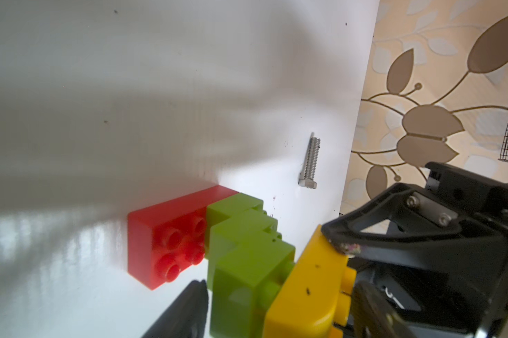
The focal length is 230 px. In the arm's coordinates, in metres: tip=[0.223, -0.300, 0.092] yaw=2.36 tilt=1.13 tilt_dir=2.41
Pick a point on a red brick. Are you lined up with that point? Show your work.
Red brick: at (165, 238)
Where the gripper would land, going straight down: (185, 249)
Error right in the image ≈ -0.008 m
Error up in the image ≈ 0.013 m
Image right, in the arm's axes = (cos(yaw), sin(yaw)) = (cos(2.36), sin(2.36)) = (-0.710, 0.704)
Image up, in the arm's axes = (-sin(yaw), cos(yaw)) = (-0.704, -0.710)
Move = error right · image right + error up · image up = -0.008 · (-0.710, 0.704) + 0.013 · (-0.704, -0.710) = (-0.003, -0.015) m
New position = tip + move = (0.223, -0.300) + (-0.003, -0.015) = (0.220, -0.315) m
Distance to move = √((-0.003)² + (-0.015)²) = 0.015 m
Lined up (within 0.02 m)? 0.015 < 0.02, so yes
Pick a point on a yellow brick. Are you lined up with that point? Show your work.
Yellow brick: at (305, 296)
Where the gripper would land, going straight down: (185, 249)
Error right in the image ≈ -0.009 m (measured in the arm's xy plane; from this camera angle, the point appears right of the landing spot)
Error up in the image ≈ 0.016 m (measured in the arm's xy plane; from this camera angle, the point appears below the landing spot)
Image right, in the arm's axes = (cos(yaw), sin(yaw)) = (cos(2.36), sin(2.36)) = (-0.710, 0.704)
Image up, in the arm's axes = (-sin(yaw), cos(yaw)) = (-0.704, -0.710)
Move = error right · image right + error up · image up = -0.009 · (-0.710, 0.704) + 0.016 · (-0.704, -0.710) = (-0.005, -0.018) m
New position = tip + move = (0.223, -0.300) + (-0.005, -0.018) = (0.218, -0.318) m
Distance to move = √((-0.005)² + (-0.018)²) = 0.019 m
Lined up (within 0.02 m)? 0.019 < 0.02, so yes
